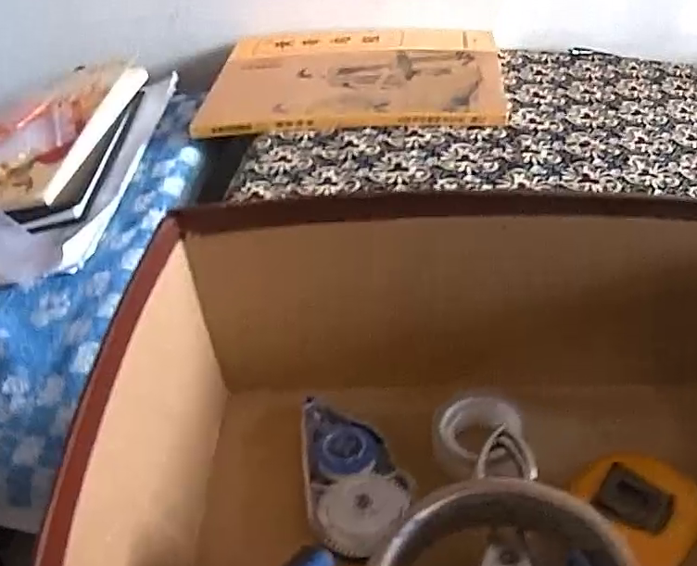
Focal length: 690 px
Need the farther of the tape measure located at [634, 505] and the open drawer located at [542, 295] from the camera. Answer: the open drawer
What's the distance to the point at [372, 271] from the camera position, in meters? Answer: approximately 0.28 m
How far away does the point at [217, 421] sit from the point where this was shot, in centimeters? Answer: approximately 31 cm
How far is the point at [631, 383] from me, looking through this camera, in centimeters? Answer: approximately 31 cm
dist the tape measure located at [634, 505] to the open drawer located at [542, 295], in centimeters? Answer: approximately 10 cm
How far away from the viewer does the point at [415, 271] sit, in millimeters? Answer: approximately 280 mm
